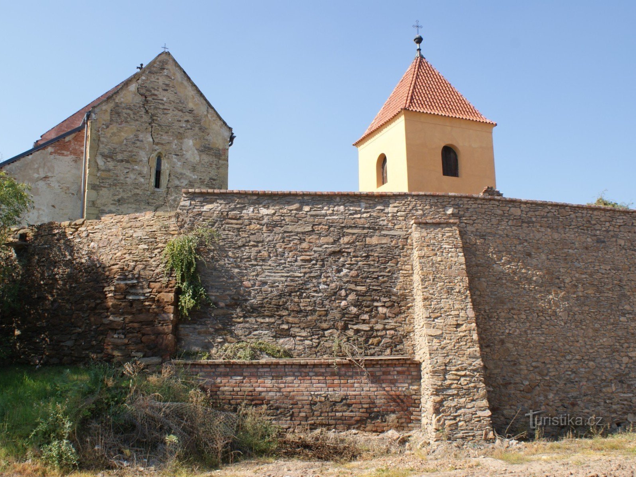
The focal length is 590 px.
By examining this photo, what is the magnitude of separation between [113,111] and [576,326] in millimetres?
13279

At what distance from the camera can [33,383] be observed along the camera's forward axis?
10.2 meters

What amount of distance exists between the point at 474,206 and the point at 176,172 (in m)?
8.88

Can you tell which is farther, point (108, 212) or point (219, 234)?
point (108, 212)

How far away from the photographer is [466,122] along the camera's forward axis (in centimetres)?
1969

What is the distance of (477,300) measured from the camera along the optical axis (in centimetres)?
1217

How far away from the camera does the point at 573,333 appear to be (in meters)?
12.6

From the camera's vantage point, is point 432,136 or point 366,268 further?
point 432,136

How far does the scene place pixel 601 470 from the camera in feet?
28.9

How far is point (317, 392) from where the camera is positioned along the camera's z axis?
1077 centimetres

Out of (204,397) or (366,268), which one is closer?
(204,397)

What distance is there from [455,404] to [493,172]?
1099 centimetres

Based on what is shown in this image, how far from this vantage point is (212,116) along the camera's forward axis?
18018 millimetres

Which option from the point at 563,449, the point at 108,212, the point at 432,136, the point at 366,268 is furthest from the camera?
the point at 432,136

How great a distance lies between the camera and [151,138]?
17.1m

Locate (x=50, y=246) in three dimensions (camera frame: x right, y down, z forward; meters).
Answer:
(-5.82, 0.17, 12.75)

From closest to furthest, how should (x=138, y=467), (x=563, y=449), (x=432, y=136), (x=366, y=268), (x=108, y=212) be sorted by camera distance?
(x=138, y=467)
(x=563, y=449)
(x=366, y=268)
(x=108, y=212)
(x=432, y=136)

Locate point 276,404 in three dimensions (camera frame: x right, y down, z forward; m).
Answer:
(-0.75, 2.99, 10.61)

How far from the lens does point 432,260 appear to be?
11991 millimetres

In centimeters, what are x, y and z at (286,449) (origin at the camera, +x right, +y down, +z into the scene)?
(-54, 358, 998)

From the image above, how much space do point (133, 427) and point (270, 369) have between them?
258cm

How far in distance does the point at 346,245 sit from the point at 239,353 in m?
3.13

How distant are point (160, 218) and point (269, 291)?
2754 millimetres
